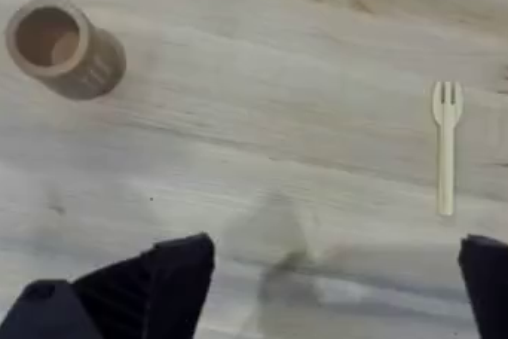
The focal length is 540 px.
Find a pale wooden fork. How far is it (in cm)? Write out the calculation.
Position in the image: (449, 91)
Endpoints: (447, 82), (447, 214)
Span in pixels = 214 - 82 = 132 px
True span: about 11.1 cm
Distance = focal length * true span / span in pixels = 540 * 11.1 / 132 = 45.4 cm
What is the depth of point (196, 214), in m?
0.434
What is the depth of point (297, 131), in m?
0.445
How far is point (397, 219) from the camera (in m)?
0.445
